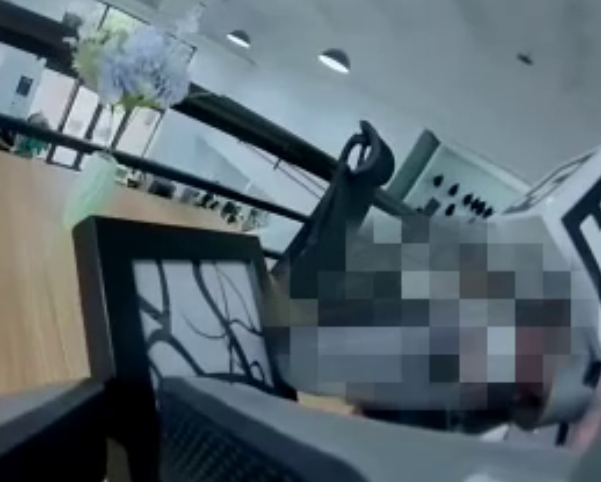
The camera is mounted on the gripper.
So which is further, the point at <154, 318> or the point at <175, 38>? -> The point at <175, 38>.
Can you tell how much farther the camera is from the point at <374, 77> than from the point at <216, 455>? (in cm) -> 666.2 centimetres.
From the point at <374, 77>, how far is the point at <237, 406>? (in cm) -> 750.0 centimetres.
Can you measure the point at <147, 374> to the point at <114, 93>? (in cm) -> 31.4 centimetres.
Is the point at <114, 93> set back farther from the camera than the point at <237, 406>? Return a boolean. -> True
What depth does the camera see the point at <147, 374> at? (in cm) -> 11.1 centimetres.
